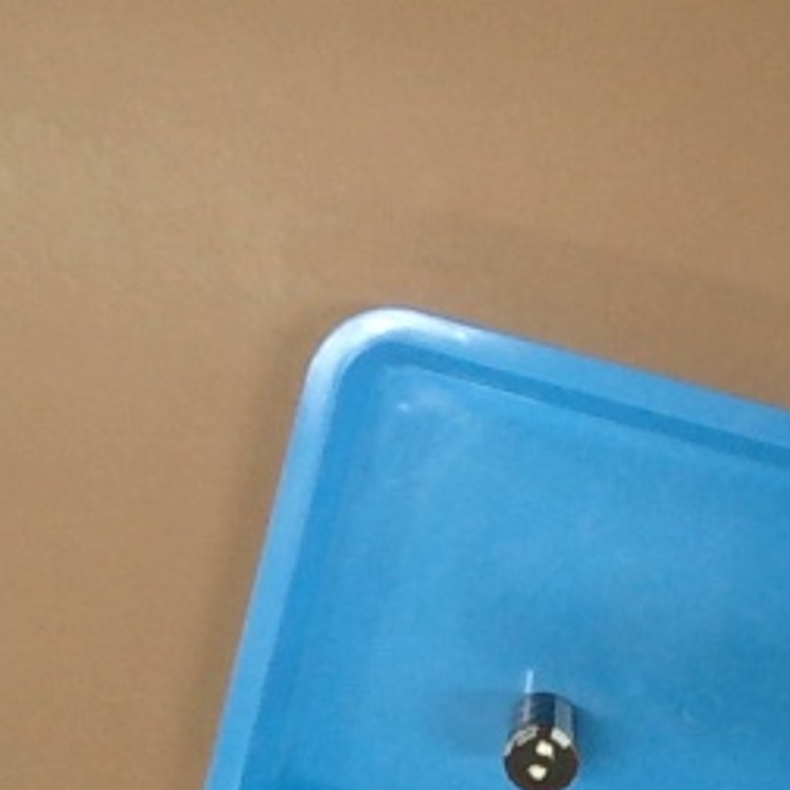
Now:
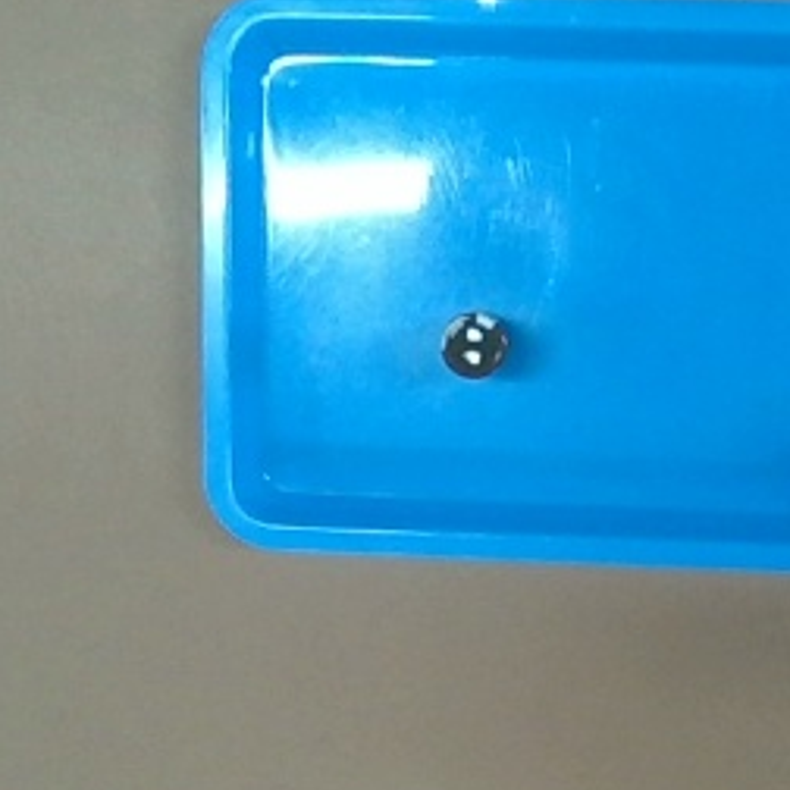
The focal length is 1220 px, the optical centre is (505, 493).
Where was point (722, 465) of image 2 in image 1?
out of view
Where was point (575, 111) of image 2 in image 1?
[710, 505]
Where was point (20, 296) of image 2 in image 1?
[43, 550]
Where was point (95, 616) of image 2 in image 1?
out of view
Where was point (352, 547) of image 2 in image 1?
out of view
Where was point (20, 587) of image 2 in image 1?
out of view
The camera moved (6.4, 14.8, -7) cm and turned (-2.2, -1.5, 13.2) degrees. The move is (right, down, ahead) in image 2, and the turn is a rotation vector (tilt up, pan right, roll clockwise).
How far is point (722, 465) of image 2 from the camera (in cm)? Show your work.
Same point in image 1: out of view, so can't triangulate
Depth by eye ≈ 61.1 cm
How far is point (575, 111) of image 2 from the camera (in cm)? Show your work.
Same point in image 1: (710, 505)
Lens distortion: small
With the camera's turn undone = (710, 505) rotated by (2.2, 1.5, -13.2) degrees = (735, 407)
Shift in y = 407 - 111 = 296 px
Pixels from centre = 407 - 493 = -86 px
Depth = (focal length · move down - pixels from centre · move ahead) / shift = (1220 · 14.8 - (-86) · (-7)) / 296 = (18056 - 602) / 296 = 17454 / 296 = 59.0 cm
